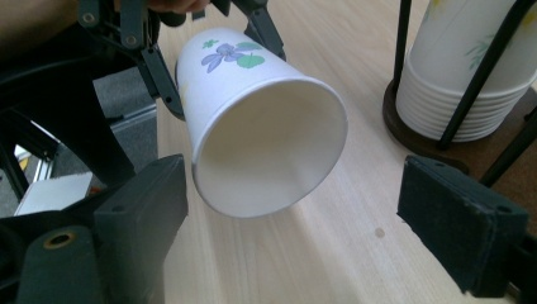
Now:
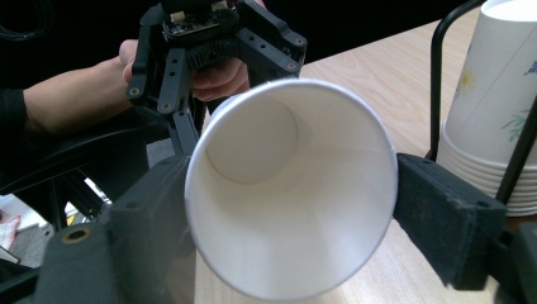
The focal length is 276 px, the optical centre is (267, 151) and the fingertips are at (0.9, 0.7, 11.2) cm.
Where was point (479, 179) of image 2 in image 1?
[435, 108]
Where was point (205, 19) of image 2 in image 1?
out of view
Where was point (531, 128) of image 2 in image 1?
[493, 54]
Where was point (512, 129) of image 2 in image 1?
[474, 56]
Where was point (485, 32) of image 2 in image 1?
out of view
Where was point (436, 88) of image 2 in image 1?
[405, 11]
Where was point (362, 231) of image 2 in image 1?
[322, 166]
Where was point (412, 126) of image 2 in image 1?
[377, 54]
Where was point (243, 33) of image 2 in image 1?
out of view
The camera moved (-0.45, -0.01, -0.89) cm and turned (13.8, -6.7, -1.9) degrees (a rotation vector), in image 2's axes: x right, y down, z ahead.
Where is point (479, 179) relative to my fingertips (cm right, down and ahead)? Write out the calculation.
Same point in image 1: (435, 108)
Lens distortion: small
Corrected for the turn = (435, 108) rotated by (-13.8, 6.7, 1.9) degrees = (482, 181)
Shift in x = 482 - 479 = 3 px, too small to triangulate
Depth by eye: about 17.3 cm
Right of the camera = (x - centre x) * depth / focal length = (479 - 267) * 17.3 / 276 = 13.3 cm
Down from the camera = (y - centre y) * depth / focal length = (179 - 151) * 17.3 / 276 = 1.8 cm
From the fingertips = (right, down, depth) - fingertips = (13.3, 1.8, 17.3) - (0.9, 0.7, 11.2) = (12.4, 1.1, 6.1) cm
Would the fingertips close on that exact spot? no
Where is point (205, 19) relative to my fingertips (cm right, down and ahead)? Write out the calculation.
Same point in image 1: out of view, so can't triangulate
Depth by eye: about 17.5 cm
Right of the camera = (x - centre x) * depth / focal length = (205 - 267) * 17.5 / 276 = -3.9 cm
Down from the camera = (y - centre y) * depth / focal length = (19 - 151) * 17.5 / 276 = -8.4 cm
From the fingertips = (right, down, depth) - fingertips = (-3.9, -8.4, 17.5) - (0.9, 0.7, 11.2) = (-4.8, -9.1, 6.3) cm
Would the fingertips close on that exact spot? no
